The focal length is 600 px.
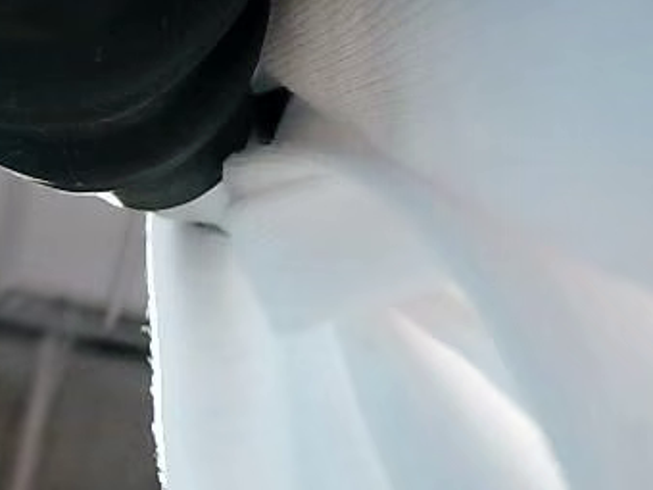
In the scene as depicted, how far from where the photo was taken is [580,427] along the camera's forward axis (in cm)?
8.7

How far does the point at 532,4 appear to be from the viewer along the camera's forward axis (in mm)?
81

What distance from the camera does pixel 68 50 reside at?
0.07 m

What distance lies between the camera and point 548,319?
8.2cm

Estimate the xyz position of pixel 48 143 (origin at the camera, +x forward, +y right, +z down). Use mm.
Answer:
(77, -36, -13)

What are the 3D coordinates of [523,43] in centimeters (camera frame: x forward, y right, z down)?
(8.0, 2.5, -2.6)

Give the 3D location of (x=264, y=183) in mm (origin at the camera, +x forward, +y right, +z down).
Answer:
(90, -9, -9)

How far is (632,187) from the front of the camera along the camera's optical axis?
0.07 metres

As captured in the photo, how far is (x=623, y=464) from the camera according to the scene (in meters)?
0.09

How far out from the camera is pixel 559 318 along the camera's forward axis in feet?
0.27

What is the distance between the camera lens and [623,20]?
76mm

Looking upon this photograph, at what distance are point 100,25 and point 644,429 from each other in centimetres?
8.4

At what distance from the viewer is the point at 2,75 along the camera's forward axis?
6.9cm
